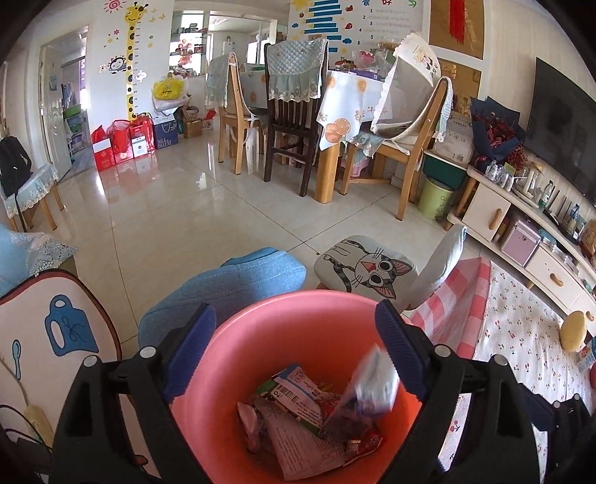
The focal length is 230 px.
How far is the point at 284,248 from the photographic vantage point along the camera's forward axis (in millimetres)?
1030

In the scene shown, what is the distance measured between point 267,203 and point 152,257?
28.07 inches

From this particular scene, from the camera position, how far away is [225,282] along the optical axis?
0.834 feet

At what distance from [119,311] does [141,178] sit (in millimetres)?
1388

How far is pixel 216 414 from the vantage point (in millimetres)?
160

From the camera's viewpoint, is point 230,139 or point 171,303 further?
point 230,139

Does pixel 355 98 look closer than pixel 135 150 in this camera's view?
Yes

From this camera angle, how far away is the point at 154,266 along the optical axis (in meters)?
0.88

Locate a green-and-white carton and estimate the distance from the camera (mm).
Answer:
[296, 397], 243 mm

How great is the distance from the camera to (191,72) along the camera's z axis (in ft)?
7.44

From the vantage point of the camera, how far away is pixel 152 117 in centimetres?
205.7

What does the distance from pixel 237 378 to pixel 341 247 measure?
49.6 cm

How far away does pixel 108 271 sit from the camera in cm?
80.8

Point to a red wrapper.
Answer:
(367, 443)

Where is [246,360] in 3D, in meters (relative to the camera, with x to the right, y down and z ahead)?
(-0.050, 0.120, 0.208)

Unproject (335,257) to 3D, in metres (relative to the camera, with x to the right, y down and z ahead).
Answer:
(0.109, 0.037, 0.607)

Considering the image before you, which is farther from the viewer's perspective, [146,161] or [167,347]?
[146,161]

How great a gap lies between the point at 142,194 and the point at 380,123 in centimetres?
162.9

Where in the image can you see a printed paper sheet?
[302, 447]

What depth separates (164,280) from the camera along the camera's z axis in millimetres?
825

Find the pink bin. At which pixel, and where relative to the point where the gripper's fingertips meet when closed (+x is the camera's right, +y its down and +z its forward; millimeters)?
(261, 335), offset (-32, 55, 78)
